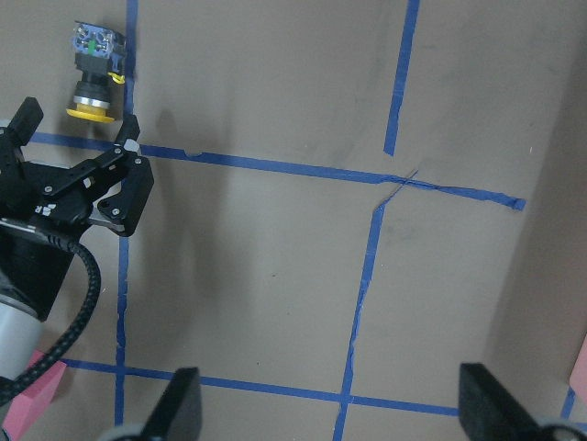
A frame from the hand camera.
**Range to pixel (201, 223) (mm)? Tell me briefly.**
416 millimeters.

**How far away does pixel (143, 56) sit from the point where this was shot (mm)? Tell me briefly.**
About 381 millimeters.

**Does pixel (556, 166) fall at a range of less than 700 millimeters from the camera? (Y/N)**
Y

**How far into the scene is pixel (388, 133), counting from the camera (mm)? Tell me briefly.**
That's 389 millimeters.

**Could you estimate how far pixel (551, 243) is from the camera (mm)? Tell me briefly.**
Approximately 409 millimeters.

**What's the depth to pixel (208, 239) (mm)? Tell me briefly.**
Roughly 419 millimeters.

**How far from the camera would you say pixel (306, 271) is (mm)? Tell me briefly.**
That's 424 millimeters.

